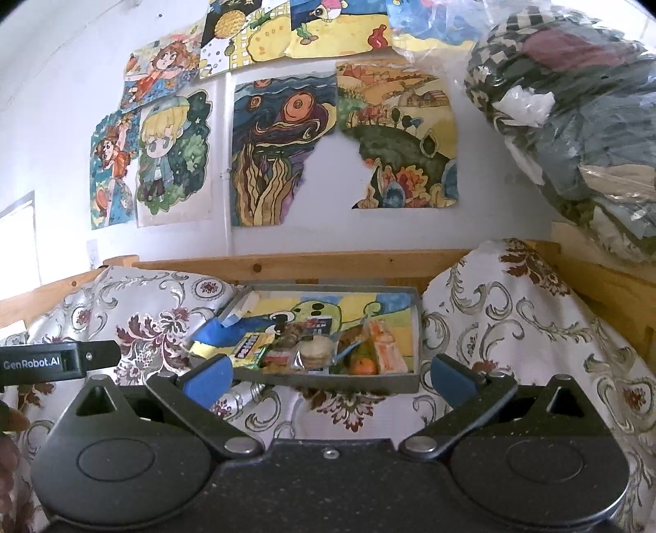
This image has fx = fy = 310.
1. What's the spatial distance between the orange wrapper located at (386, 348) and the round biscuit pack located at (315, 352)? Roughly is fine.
Just about 100mm.
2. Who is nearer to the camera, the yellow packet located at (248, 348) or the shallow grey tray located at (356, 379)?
It looks like the shallow grey tray is nearer.
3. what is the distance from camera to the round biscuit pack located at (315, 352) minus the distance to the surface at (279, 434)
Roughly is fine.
Looks like 60mm.
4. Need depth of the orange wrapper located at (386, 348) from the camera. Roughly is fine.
The depth is 421mm.
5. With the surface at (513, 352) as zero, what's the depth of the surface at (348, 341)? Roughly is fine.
About 121mm further away.
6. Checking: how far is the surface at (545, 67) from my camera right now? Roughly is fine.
About 267mm from the camera.
